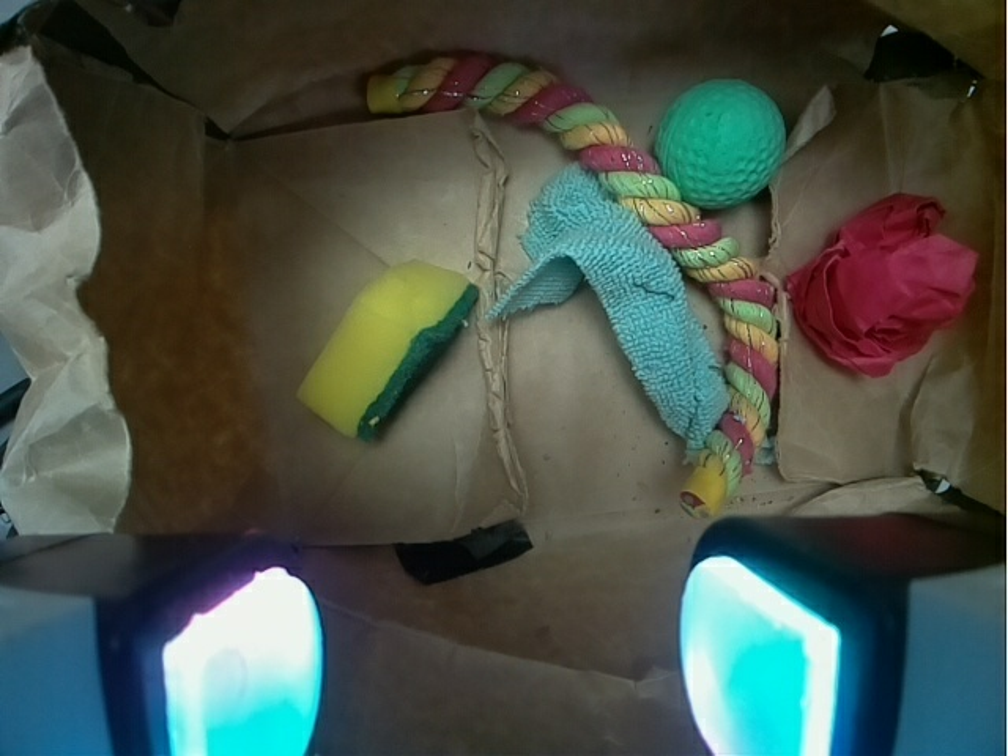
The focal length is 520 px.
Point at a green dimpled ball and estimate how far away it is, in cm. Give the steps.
Position in the image: (720, 145)
Edge pixels: (677, 186), (767, 96)
Apparent size = √((767 - 677)² + (186 - 96)²) = 127 px
Physical size ≈ 3.8 cm
Distance from the camera = focal length × physical size / apparent size = 520 × 3.8 / 127 = 15.6 cm
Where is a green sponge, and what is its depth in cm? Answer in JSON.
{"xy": [386, 348], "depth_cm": 16.0}
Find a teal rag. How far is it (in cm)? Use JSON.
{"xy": [630, 301], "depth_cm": 17.0}
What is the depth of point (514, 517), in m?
0.201
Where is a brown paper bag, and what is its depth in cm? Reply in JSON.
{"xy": [144, 348], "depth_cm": 15.3}
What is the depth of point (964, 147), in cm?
16.9
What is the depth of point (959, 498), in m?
0.182
